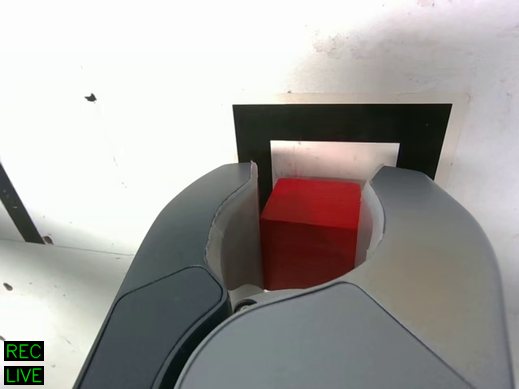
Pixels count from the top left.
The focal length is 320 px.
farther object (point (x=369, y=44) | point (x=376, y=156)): point (x=376, y=156)
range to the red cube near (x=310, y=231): 12.2 cm
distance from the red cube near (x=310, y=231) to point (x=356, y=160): 5.3 cm
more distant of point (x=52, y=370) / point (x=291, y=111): point (x=52, y=370)
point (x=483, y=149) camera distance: 13.9 cm
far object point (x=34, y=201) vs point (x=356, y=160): point (x=34, y=201)
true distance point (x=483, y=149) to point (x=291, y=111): 8.7 cm
